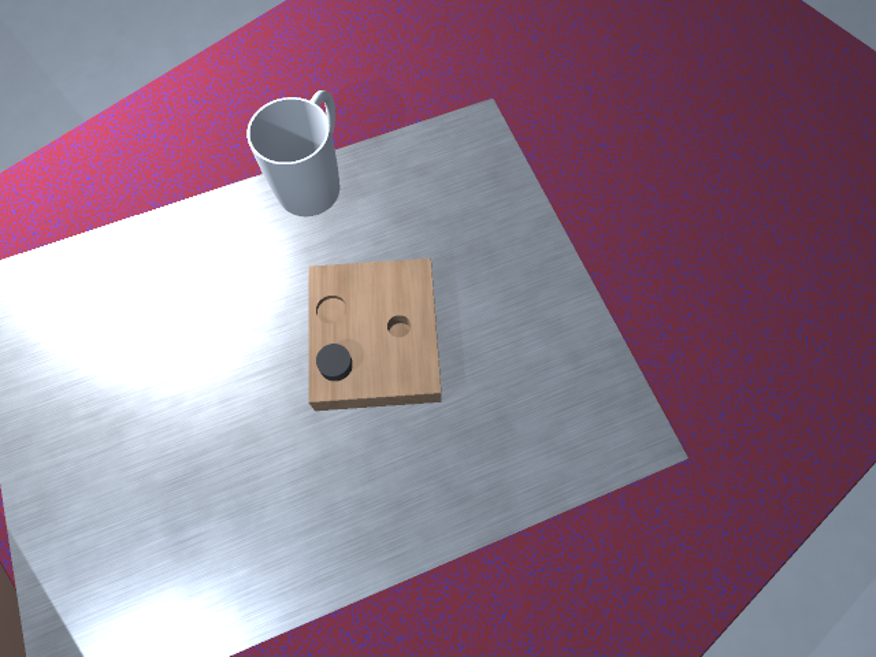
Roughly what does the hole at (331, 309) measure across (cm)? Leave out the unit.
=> 2.9
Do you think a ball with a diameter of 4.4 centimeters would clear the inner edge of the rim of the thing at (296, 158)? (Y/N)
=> Y
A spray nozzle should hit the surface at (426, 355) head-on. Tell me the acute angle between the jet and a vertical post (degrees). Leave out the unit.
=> 0
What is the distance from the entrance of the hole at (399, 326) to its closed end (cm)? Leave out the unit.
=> 2.1
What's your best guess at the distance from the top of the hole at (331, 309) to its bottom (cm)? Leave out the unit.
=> 0.7
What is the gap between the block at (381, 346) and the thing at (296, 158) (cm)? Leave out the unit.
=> 7.3
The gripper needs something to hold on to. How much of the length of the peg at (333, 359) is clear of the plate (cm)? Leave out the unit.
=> 1.6
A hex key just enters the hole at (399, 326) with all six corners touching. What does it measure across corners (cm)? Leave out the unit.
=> 2.3
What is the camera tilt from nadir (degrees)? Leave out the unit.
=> 21
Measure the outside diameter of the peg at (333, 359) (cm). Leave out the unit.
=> 3.1
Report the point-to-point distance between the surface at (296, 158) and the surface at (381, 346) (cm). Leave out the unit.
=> 24.7
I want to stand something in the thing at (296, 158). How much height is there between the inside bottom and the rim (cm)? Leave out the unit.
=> 9.2
